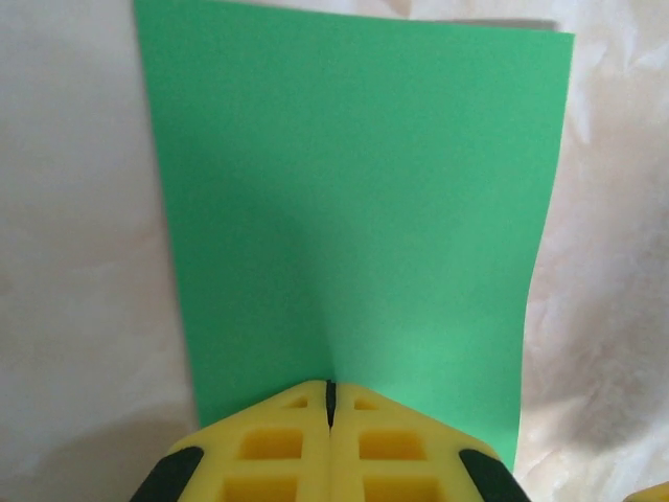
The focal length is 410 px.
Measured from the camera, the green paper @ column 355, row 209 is 0.086m away.
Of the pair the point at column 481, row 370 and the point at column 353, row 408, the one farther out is the point at column 481, row 370.
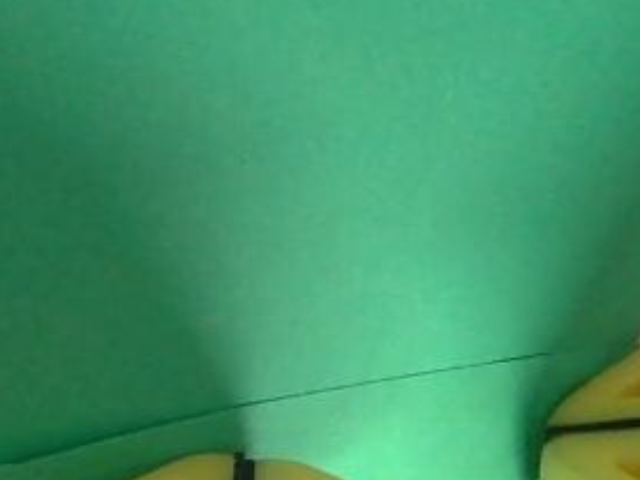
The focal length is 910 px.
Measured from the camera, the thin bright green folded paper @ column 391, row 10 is 0.086m away.
